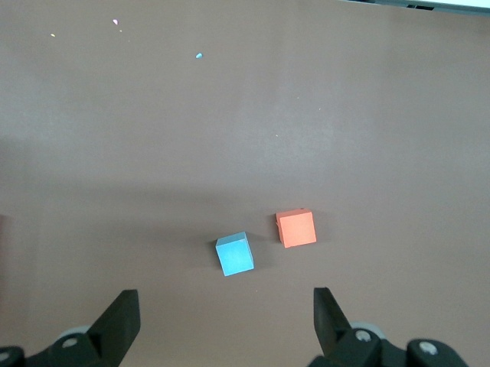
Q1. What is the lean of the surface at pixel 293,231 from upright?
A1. 89 degrees

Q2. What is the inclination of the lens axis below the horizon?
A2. 86 degrees

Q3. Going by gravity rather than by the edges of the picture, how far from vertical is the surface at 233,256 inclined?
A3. 90 degrees

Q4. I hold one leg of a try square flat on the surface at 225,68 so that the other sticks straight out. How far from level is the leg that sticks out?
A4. 90 degrees

